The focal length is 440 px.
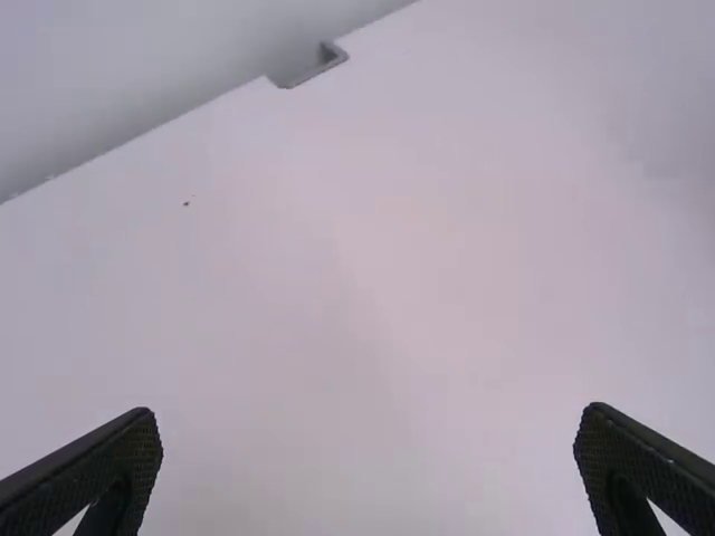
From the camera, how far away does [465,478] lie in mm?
184

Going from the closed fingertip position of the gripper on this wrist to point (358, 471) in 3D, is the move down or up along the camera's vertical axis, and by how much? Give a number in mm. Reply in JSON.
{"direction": "down", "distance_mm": 52}

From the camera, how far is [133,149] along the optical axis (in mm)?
320

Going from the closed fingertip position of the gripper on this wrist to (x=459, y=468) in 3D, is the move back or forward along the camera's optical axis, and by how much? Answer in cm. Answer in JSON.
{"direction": "forward", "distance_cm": 9.1}

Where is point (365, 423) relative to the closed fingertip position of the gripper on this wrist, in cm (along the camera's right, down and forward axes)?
(-0.1, 3.5, 10.5)

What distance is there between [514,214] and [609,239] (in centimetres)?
5.3

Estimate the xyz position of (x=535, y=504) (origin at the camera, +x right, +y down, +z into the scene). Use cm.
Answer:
(6.9, 9.5, 17.7)

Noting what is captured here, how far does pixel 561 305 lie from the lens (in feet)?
0.735

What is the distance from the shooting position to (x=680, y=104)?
29.9 cm

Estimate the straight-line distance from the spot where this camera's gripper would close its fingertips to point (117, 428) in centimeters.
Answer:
4.9

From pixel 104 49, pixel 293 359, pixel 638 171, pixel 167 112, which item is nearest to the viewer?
pixel 293 359

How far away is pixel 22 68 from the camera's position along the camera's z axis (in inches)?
10.99

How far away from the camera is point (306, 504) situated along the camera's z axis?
0.183 metres

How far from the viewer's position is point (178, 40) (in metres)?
0.323

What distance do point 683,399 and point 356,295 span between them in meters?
0.160

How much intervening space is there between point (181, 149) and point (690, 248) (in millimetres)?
331

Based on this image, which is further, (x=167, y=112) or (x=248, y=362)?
(x=167, y=112)

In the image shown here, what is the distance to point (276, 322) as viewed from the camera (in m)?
0.232

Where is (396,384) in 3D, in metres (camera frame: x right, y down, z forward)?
(0.014, 0.054, 0.209)

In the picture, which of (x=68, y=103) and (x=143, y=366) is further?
(x=68, y=103)

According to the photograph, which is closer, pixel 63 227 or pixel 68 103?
pixel 63 227

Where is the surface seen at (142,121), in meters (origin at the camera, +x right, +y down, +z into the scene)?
(-0.179, -0.121, 0.345)

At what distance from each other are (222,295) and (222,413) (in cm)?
6.7

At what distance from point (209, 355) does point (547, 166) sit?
23.2 cm

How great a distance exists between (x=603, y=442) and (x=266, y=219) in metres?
0.226

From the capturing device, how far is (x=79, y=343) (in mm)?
234

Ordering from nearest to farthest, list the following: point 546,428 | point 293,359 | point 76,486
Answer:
point 76,486 < point 546,428 < point 293,359
